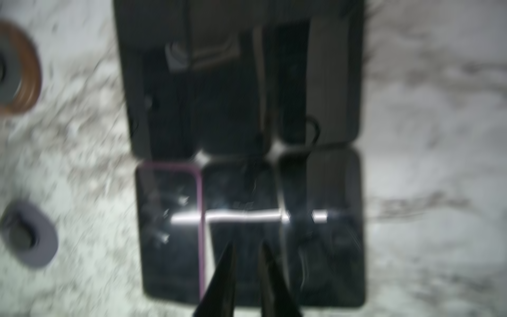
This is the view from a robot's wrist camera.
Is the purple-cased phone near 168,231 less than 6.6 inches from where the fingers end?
yes

